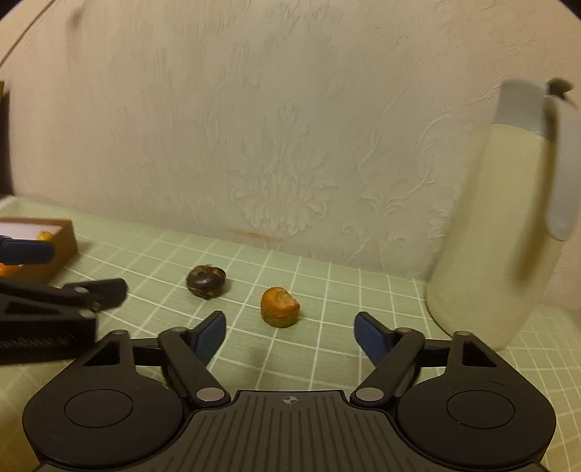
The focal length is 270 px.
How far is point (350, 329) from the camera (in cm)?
24.7
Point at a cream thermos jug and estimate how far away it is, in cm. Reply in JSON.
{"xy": [515, 212], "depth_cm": 16.7}
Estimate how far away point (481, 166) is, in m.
0.204
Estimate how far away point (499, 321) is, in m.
0.198
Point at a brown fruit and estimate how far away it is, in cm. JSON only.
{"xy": [279, 308], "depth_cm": 23.1}
